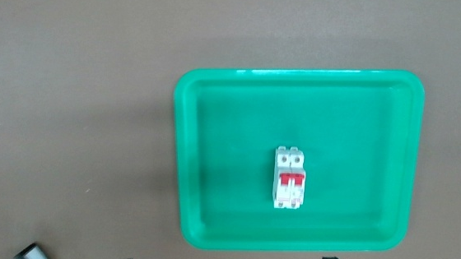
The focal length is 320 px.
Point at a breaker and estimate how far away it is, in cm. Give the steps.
Pixel: (290, 174)
Edge pixels: (288, 207), (291, 147)
Span in the image = sqrt((291 - 288)**2 + (207 - 147)**2) = 60 px
Real span ~ 8.3 cm
Depth = focal length * real span / span in the image = 320 * 8.3 / 60 = 44.3 cm
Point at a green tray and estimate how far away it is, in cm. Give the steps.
Pixel: (354, 121)
Edge pixels: (177, 159), (415, 160)
Span in the image = sqrt((415 - 177)**2 + (160 - 159)**2) = 238 px
Real span ~ 33.6 cm
Depth = focal length * real span / span in the image = 320 * 33.6 / 238 = 45.2 cm
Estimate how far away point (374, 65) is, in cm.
43.5
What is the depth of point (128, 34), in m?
0.43
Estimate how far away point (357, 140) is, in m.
0.46
